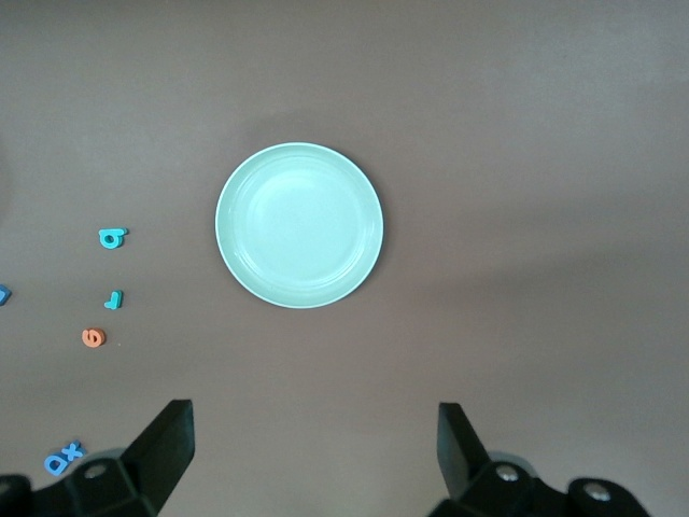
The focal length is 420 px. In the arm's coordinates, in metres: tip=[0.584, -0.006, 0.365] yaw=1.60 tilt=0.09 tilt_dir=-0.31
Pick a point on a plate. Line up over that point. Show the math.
Plate: at (299, 214)
Spot straight below the gripper: (344, 248)
Gap right in the image: about -0.055 m
Gap up in the image: about 0.043 m
Image right, in the arm's axes = (cos(yaw), sin(yaw)) = (cos(1.60), sin(1.60)) = (-0.029, 1.000)
Image up, in the arm's axes = (-sin(yaw), cos(yaw)) = (-1.000, -0.029)
Move = gap right * image right + gap up * image up = -0.055 * (-0.029, 1.000) + 0.043 * (-1.000, -0.029) = (-0.041, -0.056) m
Goal = tip + move = (0.584, -0.006) + (-0.041, -0.056) = (0.543, -0.062) m
Length of the move = sqrt((-0.041)^2 + (-0.056)^2) = 0.069 m
Lined up before the move (within 0.02 m)? 0.069 >= 0.02, so no
